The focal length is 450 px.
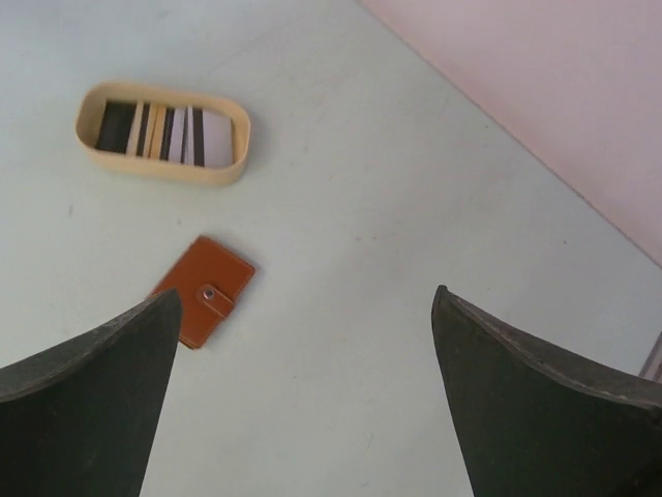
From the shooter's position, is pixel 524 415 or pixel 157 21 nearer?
pixel 524 415

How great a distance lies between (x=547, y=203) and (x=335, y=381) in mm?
399

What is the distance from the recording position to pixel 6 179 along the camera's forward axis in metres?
0.47

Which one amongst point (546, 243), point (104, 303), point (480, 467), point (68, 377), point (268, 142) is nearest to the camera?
point (68, 377)

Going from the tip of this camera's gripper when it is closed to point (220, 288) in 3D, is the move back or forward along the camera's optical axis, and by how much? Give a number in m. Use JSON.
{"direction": "forward", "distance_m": 0.311}

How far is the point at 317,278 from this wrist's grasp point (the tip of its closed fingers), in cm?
36.5

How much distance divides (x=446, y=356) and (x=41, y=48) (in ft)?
2.08

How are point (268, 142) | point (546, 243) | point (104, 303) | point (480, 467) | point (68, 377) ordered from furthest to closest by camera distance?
1. point (546, 243)
2. point (268, 142)
3. point (104, 303)
4. point (480, 467)
5. point (68, 377)

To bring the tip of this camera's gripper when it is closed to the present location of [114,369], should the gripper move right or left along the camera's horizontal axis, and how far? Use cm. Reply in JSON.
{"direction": "left", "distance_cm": 3.9}

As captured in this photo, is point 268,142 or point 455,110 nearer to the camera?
point 268,142

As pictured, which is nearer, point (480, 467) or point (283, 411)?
point (480, 467)

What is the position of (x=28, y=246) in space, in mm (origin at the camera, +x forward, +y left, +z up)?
(448, 317, 2)

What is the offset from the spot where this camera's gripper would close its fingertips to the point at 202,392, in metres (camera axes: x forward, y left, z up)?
(0.290, 0.121, -0.127)

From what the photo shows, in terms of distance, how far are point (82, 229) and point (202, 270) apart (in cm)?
14.1

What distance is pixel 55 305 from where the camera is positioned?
0.43m

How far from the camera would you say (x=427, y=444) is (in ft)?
1.56

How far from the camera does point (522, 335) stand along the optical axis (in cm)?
10.6

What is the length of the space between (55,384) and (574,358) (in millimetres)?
99

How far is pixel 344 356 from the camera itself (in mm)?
488

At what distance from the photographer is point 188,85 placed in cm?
56.9

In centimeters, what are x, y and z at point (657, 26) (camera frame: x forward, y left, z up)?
(48.0, -34.1, 23.2)

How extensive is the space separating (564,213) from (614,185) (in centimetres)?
7.2

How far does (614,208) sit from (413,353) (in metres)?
0.38

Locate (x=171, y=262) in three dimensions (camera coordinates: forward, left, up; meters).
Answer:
(0.479, 0.175, -0.015)

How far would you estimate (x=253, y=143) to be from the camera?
22.03 inches

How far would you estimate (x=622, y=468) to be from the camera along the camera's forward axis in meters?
0.06

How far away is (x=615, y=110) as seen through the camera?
559 millimetres
